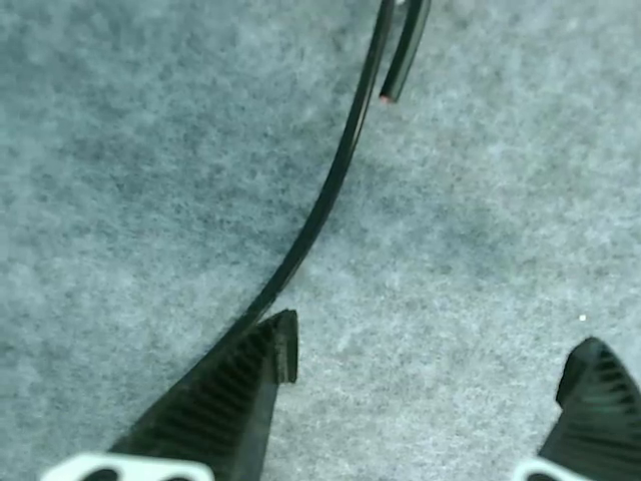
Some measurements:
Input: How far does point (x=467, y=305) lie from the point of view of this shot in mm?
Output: around 138 mm
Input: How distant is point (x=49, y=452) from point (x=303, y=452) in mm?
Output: around 81 mm
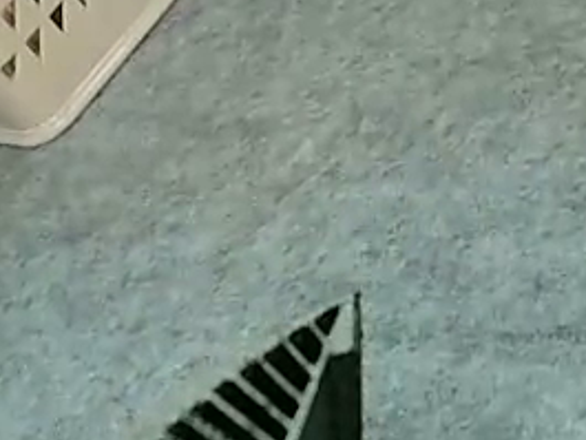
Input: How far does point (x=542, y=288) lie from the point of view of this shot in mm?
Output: around 239 mm
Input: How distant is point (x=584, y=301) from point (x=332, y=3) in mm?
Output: around 192 mm
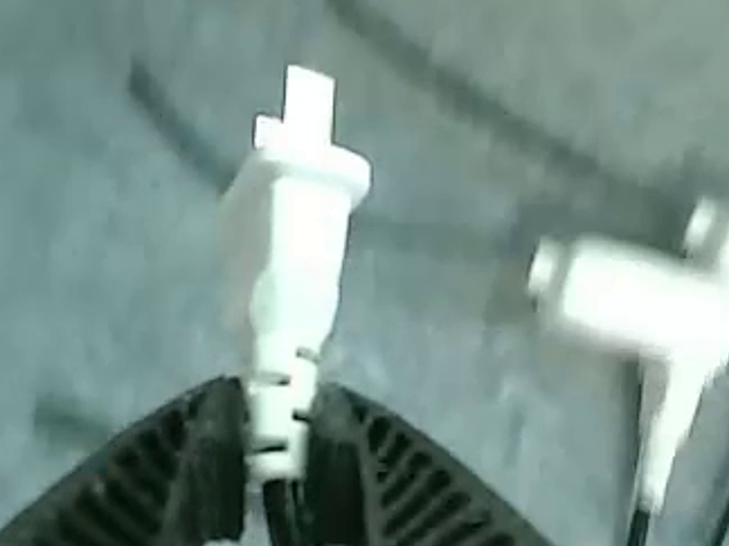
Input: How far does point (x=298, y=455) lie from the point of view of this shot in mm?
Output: around 122 mm
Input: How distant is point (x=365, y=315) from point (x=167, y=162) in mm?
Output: around 70 mm
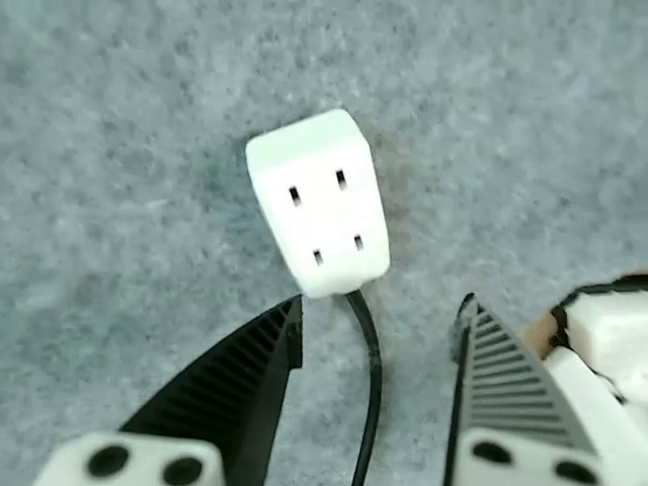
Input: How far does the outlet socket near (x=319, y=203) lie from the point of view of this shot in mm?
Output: around 112 mm
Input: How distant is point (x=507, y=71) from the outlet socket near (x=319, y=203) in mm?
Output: around 67 mm
